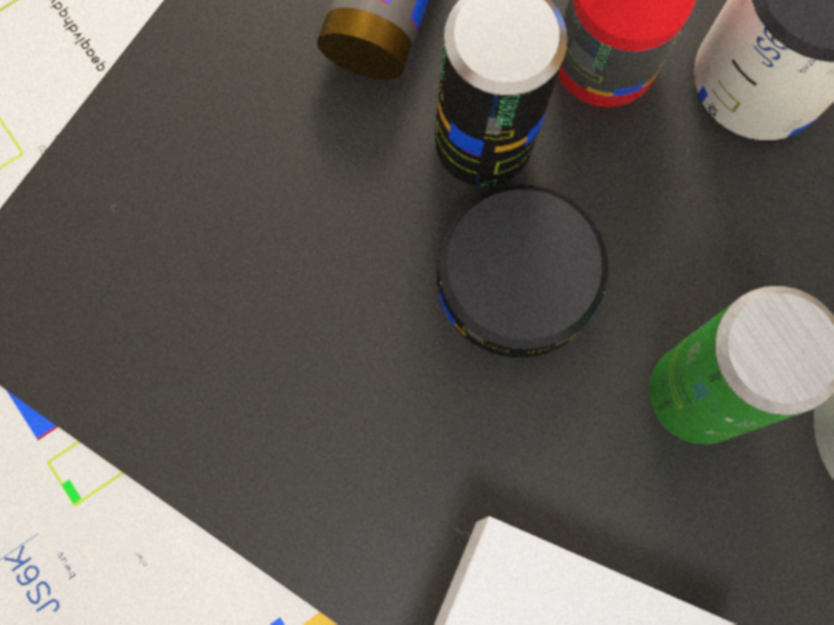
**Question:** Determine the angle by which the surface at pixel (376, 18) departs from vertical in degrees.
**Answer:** 77°

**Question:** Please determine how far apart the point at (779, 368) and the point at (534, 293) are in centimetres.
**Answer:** 14 cm

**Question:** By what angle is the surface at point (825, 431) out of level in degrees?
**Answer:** 90°

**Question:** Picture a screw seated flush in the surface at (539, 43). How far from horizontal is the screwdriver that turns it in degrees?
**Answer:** 90°

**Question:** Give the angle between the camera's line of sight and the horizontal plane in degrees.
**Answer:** 78°

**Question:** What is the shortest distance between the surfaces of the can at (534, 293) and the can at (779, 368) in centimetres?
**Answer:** 4 cm

